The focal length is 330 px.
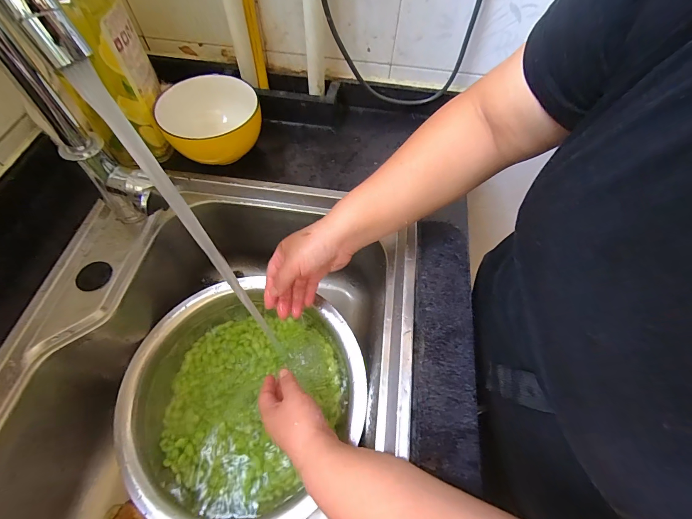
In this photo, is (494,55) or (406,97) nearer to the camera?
(494,55)

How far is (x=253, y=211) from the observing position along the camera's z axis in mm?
473

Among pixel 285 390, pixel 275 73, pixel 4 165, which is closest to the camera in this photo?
pixel 285 390

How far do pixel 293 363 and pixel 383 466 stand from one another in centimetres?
20.7

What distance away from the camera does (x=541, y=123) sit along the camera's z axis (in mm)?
288

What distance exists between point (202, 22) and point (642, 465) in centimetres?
68.3

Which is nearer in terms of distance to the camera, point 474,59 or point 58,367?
point 58,367

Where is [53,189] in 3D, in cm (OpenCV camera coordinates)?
(-38.2, -9.1, 42.7)

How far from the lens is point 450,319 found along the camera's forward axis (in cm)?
37.6

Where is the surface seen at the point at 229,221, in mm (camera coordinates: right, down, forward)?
(-175, -58, 494)

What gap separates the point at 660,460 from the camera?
0.491ft

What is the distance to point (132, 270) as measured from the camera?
410mm

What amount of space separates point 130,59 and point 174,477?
506 millimetres

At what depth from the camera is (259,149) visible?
0.498m

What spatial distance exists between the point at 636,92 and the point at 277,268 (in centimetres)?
33.4

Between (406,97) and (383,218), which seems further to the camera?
(406,97)

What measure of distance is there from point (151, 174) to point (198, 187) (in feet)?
0.883

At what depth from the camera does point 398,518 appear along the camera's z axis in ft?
0.743

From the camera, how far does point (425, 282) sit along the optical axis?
39.9 centimetres

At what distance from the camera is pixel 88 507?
41.1cm

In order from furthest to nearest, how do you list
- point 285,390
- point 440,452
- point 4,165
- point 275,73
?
1. point 275,73
2. point 4,165
3. point 285,390
4. point 440,452

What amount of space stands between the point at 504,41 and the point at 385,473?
54.5 cm

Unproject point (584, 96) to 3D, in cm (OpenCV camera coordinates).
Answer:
(16.6, -11.4, 22.8)
